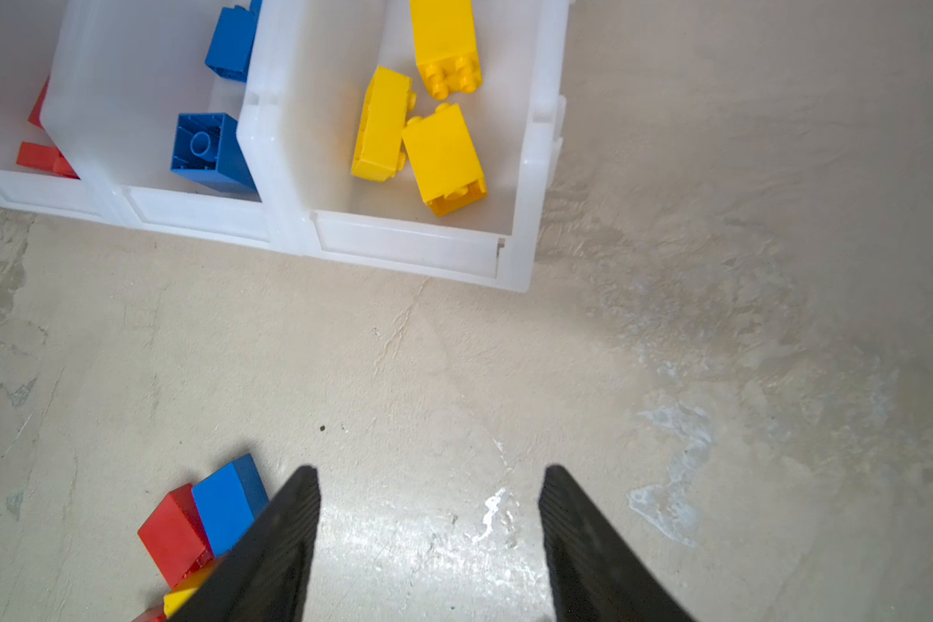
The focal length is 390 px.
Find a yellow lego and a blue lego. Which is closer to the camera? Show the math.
Yellow lego: pixel (446, 48), depth ≈ 20.0 cm
Blue lego: pixel (230, 496), depth ≈ 22.4 cm
Comparison: 20.0 < 22.4
Answer: yellow lego
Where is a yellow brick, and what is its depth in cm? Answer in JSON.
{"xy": [388, 101], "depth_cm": 20.4}
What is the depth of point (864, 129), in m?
0.18
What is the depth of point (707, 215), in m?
0.20
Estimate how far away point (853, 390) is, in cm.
17.4
